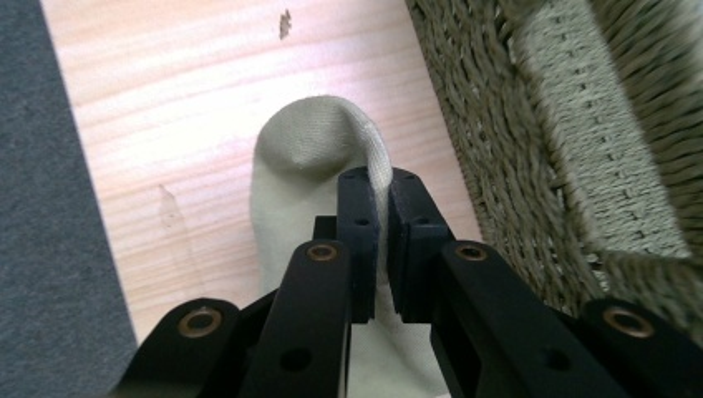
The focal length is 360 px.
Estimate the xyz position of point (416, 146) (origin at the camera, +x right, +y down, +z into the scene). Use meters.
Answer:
(0.034, -0.028, 0.189)

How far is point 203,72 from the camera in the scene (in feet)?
0.59

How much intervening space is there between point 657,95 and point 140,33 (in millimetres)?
210

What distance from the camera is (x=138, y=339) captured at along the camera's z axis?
0.17 metres

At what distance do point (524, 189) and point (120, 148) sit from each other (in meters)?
0.19

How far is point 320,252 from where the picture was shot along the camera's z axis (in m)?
0.08

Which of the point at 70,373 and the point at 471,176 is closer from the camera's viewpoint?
the point at 471,176

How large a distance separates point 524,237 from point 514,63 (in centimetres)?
7.1

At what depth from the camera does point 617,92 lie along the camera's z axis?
0.09m

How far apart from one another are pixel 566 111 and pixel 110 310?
0.88 m

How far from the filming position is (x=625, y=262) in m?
0.11

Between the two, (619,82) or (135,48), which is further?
(135,48)

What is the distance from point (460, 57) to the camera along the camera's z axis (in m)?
0.16

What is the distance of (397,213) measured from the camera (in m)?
0.09

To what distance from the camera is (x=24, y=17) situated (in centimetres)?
77.4

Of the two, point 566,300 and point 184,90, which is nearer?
point 566,300

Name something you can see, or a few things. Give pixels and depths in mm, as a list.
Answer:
- woven basket (533, 140): 130 mm
- light wooden table (189, 92): 180 mm
- pale beige sock (320, 158): 140 mm

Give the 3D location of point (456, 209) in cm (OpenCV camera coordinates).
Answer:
(5.5, 0.5, 18.8)
